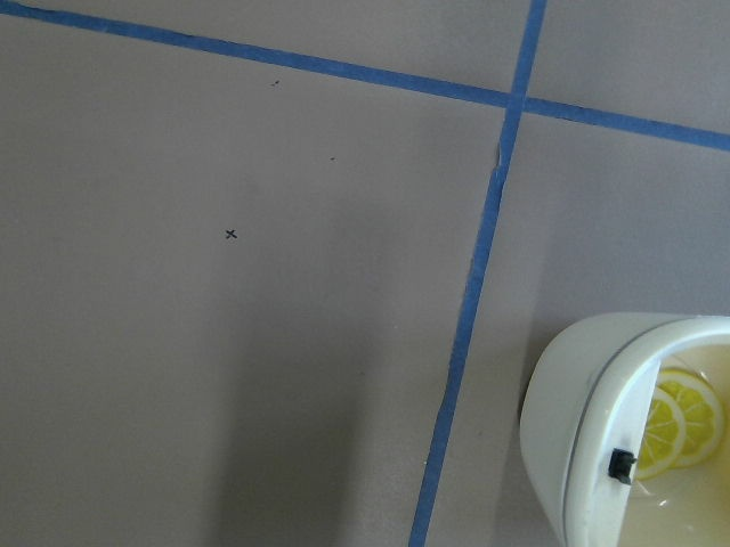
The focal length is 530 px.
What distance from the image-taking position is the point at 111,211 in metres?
0.37

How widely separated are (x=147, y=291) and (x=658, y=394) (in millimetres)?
339

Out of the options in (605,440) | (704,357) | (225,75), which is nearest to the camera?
(605,440)

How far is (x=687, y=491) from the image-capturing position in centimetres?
32.3

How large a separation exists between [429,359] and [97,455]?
9.39 inches

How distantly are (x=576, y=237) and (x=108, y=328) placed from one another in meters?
0.32

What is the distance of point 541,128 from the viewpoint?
0.34 metres

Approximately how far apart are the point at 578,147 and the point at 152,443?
1.140 ft

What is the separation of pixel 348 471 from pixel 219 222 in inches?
7.41

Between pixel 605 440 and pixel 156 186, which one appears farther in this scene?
pixel 156 186

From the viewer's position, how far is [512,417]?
34.3 centimetres

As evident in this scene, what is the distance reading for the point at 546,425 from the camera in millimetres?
262

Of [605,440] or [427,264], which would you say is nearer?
[605,440]

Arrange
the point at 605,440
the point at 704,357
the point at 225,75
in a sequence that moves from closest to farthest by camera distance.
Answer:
the point at 605,440 < the point at 704,357 < the point at 225,75

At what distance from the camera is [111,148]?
14.47 inches

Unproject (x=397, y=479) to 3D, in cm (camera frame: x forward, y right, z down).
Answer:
(34.7, 2.0, 13.7)

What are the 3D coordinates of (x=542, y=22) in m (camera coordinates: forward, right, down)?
(0.345, 0.115, -0.164)

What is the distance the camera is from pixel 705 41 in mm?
337

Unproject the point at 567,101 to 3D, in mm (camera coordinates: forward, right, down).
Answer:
(343, 131, -111)

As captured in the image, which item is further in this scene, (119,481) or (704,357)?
(119,481)

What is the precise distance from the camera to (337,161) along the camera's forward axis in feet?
1.16

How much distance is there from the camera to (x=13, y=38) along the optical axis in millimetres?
376

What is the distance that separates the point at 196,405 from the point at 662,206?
0.33 metres
